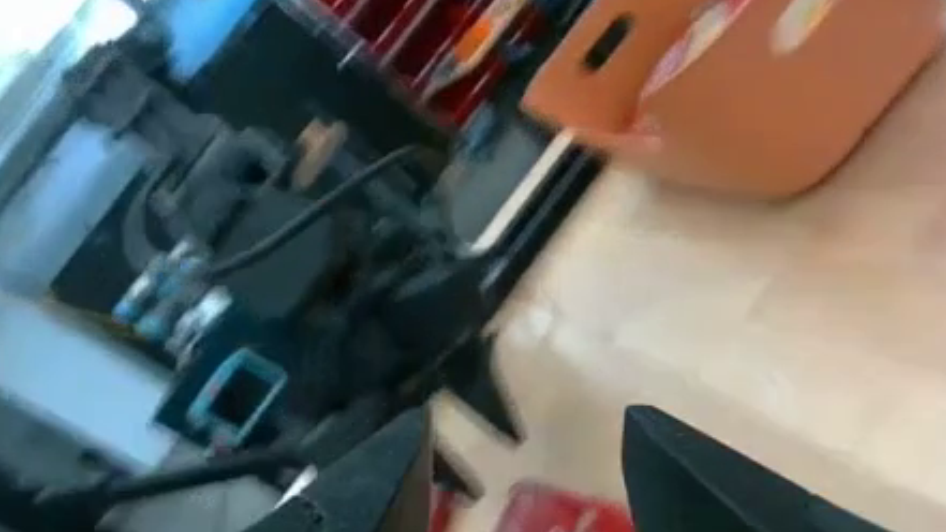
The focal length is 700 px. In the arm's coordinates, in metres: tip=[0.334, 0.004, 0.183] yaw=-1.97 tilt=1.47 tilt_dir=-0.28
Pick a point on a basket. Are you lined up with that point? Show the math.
Basket: pixel (745, 54)
Going straight down, the gripper lands: below the picture
Gap right in the picture ≈ 0.095 m
Gap up in the picture ≈ 0.286 m
Picture right, in the arm's axes = (cos(yaw), sin(yaw)) = (cos(-1.97), sin(-1.97)) = (-0.389, -0.921)
Picture up, in the arm's axes = (-sin(yaw), cos(yaw)) = (0.921, -0.389)
Move = gap right * picture right + gap up * picture up = 0.095 * (-0.389, -0.921) + 0.286 * (0.921, -0.389) = (0.226, -0.199) m
Target = tip + move = (0.334, 0.004) + (0.226, -0.199) = (0.560, -0.195) m
Length of the move = sqrt(0.226^2 + (-0.199)^2) = 0.301 m
Lined up (within 0.02 m)? 0.301 >= 0.02, so no
